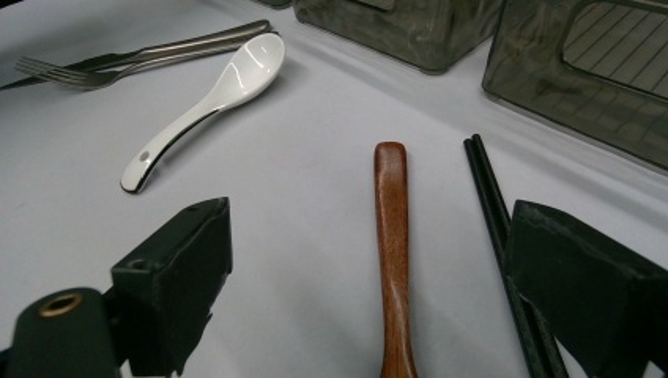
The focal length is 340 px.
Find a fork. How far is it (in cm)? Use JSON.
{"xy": [84, 81], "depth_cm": 26.5}
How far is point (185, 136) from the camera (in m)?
0.21
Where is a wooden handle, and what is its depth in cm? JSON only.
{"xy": [391, 175], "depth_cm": 16.0}
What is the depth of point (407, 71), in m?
0.22
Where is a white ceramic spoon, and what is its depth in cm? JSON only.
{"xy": [256, 62], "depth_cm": 22.3}
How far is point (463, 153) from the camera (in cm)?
17.0
